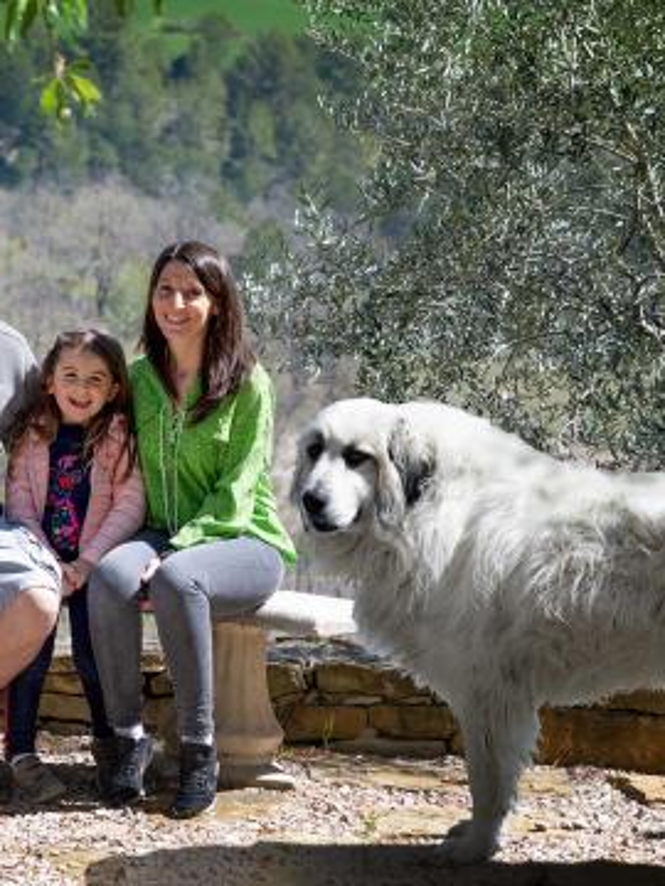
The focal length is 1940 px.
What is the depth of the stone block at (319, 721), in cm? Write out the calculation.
Endpoints: (281, 723), (369, 723)
Real size ≈ 30.1 cm
Size in pixels = 369 − 281 = 88 px
Depth = focal length × real size ÷ size in pixels = 1940 × 30.1 ÷ 88 = 663.6 cm
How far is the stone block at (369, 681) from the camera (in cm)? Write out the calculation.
Endpoints: (315, 681), (425, 690)
Real size ≈ 37.5 cm
Size in pixels = √((425 − 315)² + (690 − 681)²) = 110 px
Depth = focal length × real size ÷ size in pixels = 1940 × 37.5 ÷ 110 = 661.4 cm
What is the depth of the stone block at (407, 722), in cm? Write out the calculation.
Endpoints: (369, 721), (454, 724)
Real size ≈ 28.7 cm
Size in pixels = √((454 − 369)² + (724 − 721)²) = 85 px
Depth = focal length × real size ÷ size in pixels = 1940 × 28.7 ÷ 85 = 655.0 cm
